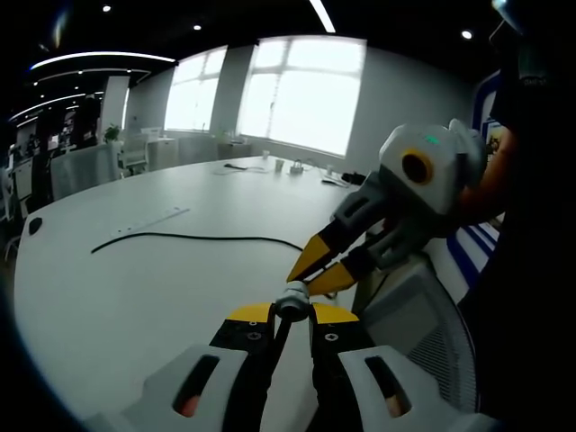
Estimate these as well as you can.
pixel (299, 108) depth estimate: 241 cm
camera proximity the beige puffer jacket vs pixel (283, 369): Not in frame
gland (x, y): (293, 297)
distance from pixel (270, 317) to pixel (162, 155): 376 cm
